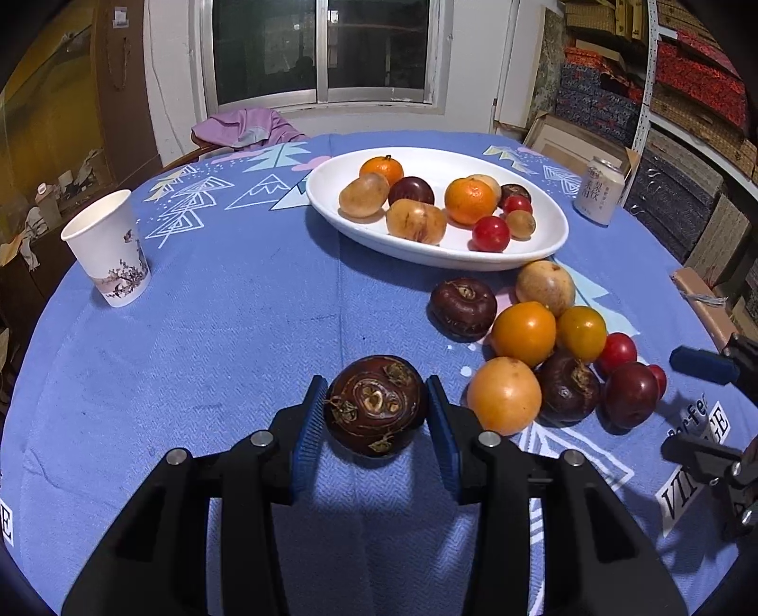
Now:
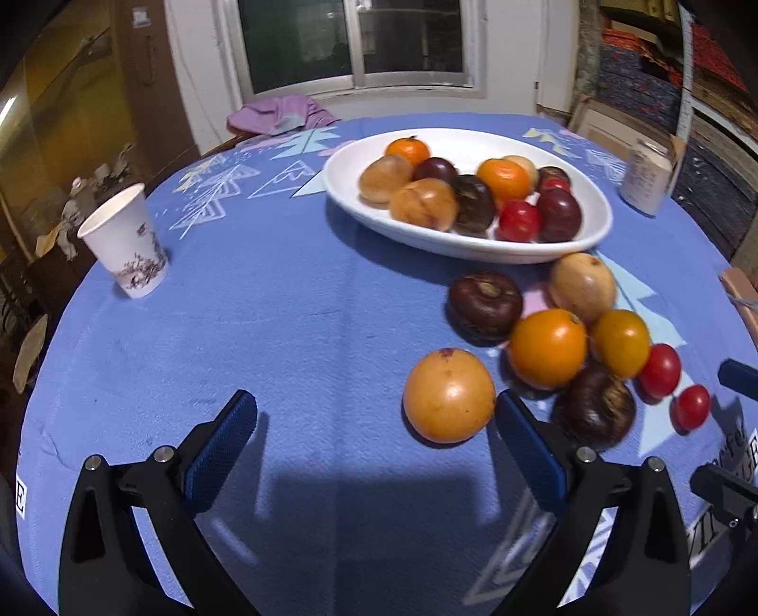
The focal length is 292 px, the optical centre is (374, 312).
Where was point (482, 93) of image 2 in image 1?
[441, 109]
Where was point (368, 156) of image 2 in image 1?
[347, 173]
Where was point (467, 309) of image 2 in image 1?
[451, 310]
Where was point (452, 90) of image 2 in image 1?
[411, 106]
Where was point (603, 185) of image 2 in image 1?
[559, 198]
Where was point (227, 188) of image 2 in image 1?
[202, 199]
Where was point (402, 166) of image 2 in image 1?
[383, 183]
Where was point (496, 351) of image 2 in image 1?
[476, 346]
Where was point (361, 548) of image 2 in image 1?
[385, 526]
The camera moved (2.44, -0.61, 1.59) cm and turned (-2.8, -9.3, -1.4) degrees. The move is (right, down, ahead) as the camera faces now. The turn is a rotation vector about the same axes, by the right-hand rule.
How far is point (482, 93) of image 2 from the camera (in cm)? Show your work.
Match in image 1: (441, 109)
Lens distortion: too large to triangulate
Estimated depth: about 104.0 cm
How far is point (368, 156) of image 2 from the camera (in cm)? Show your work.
Match in image 1: (347, 173)
Lens distortion: too large to triangulate
Estimated depth: about 27.4 cm
